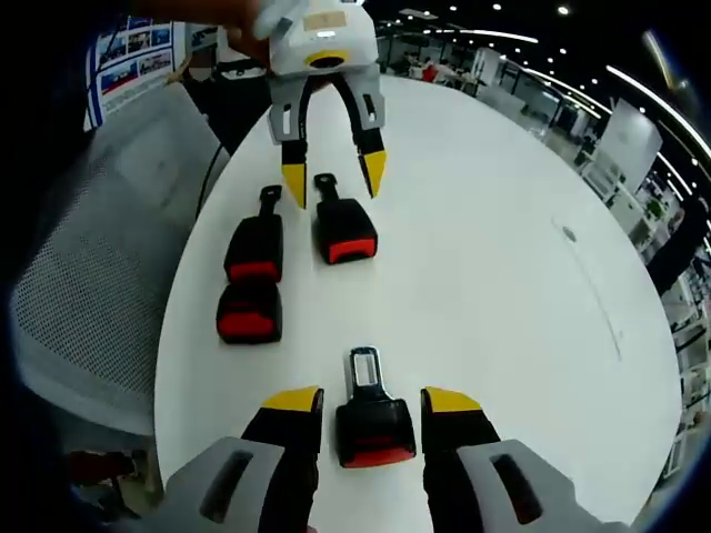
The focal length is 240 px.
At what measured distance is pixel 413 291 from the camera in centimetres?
21.9

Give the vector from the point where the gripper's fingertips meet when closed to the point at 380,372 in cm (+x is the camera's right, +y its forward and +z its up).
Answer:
(0.9, 3.2, -0.8)

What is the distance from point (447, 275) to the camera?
0.23 metres

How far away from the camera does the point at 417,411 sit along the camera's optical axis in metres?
0.16

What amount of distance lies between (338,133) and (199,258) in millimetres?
360

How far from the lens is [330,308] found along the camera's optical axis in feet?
0.66

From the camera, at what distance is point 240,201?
273 millimetres

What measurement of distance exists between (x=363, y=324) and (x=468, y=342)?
97 millimetres

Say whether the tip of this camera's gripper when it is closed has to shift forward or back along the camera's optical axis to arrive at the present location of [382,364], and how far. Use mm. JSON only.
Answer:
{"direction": "forward", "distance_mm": 51}

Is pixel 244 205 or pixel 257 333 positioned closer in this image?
pixel 257 333

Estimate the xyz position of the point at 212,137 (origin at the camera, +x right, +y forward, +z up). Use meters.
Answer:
(-0.262, 0.299, 0.241)

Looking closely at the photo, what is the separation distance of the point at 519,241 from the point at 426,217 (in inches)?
5.83

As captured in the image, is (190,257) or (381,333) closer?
(381,333)

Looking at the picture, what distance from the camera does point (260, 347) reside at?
0.571 ft

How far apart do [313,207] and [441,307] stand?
0.19 metres

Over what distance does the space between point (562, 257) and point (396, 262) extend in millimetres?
297

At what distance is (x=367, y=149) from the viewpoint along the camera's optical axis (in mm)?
194

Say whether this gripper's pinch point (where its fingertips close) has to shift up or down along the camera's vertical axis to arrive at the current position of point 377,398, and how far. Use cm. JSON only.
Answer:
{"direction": "down", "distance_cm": 2.1}

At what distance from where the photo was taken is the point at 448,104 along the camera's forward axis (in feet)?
2.47

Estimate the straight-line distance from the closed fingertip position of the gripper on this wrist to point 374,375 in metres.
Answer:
0.03

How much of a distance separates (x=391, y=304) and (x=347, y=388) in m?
0.08

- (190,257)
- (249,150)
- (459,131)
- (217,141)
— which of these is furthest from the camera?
(459,131)

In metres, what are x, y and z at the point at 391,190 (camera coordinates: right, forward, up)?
(0.041, 0.310, 0.116)

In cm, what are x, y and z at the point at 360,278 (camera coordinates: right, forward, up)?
(-0.1, 22.2, -0.4)

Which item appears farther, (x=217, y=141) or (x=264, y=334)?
(x=217, y=141)

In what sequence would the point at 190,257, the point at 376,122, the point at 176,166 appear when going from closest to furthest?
the point at 376,122 → the point at 190,257 → the point at 176,166

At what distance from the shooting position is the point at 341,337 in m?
0.19
